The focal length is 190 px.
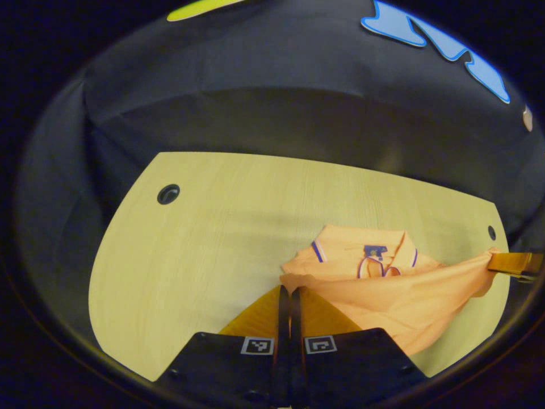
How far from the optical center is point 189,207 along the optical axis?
324 millimetres

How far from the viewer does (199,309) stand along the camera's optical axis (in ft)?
0.71

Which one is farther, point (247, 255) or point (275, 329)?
point (247, 255)

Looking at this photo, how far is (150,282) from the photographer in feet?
0.78

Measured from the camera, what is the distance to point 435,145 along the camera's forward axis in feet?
0.84

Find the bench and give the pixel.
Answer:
(197, 244)

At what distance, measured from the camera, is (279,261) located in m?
0.26

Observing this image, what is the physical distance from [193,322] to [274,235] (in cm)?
21.1

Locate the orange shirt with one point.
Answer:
[378, 287]

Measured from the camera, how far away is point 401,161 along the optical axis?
0.33 metres

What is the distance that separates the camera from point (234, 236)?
286mm

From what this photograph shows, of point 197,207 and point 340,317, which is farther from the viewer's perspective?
point 197,207

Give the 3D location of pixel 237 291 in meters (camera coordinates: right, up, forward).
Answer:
(-0.054, -0.143, 0.235)

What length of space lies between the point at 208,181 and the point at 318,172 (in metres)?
0.23

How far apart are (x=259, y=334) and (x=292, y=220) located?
0.23 metres

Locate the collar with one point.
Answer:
(373, 250)

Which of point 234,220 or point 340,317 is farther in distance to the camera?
point 234,220

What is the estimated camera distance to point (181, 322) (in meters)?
0.20

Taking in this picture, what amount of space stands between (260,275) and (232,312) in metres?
0.08

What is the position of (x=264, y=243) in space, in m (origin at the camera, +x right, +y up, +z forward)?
(-0.013, -0.069, 0.277)
